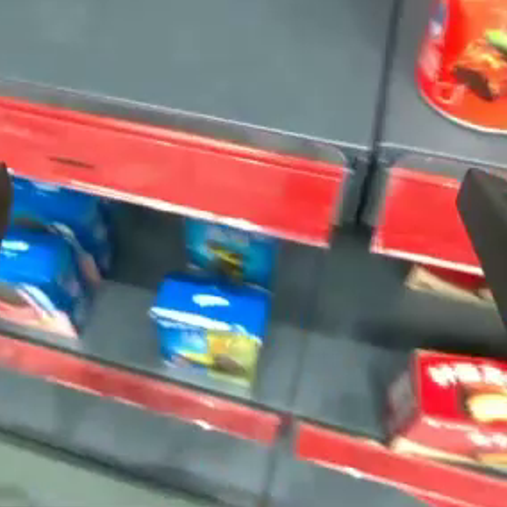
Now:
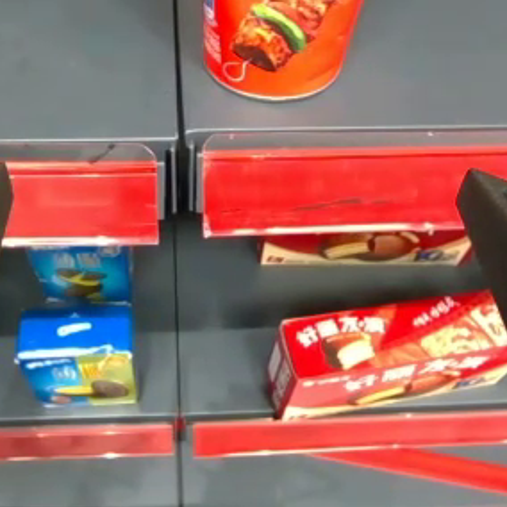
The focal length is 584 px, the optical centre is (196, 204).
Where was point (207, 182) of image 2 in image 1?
[391, 200]
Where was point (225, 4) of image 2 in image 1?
[458, 24]
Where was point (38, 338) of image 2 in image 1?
[175, 299]
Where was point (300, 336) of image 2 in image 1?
[435, 372]
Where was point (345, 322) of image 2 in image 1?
[487, 371]
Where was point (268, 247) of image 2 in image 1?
[420, 271]
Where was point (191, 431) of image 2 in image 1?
[295, 429]
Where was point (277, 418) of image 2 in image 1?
[386, 445]
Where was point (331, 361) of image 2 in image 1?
[461, 407]
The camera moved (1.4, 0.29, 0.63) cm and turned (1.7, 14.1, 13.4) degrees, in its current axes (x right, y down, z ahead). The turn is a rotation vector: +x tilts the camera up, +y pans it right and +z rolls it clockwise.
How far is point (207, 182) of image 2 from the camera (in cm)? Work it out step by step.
In image 1: (391, 200)
Lens distortion: small
Corrected for the turn = (391, 200) rotated by (-1.7, -14.1, -13.4) degrees = (238, 190)
Shift in x = 238 - 207 = 31 px
Pixels from centre = 238 - 196 = 42 px
Depth = (focal length * move right - pixels from centre * move ahead) / shift = (584 * 1.4 - 42 * 0.63) / 31 = (817.6 - 26.46) / 31 = 791.14 / 31 = 25.5 cm
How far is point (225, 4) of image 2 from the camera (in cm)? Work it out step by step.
In image 1: (458, 24)
Lens distortion: small
Corrected for the turn = (458, 24) rotated by (-1.7, -14.1, -13.4) degrees = (257, 18)
Shift in x = 257 - 225 = 32 px
Pixels from centre = 257 - 196 = 61 px
Depth = (focal length * move right - pixels from centre * move ahead) / shift = (584 * 1.4 - 61 * 0.63) / 32 = (817.6 - 38.43) / 32 = 779.17 / 32 = 24.3 cm
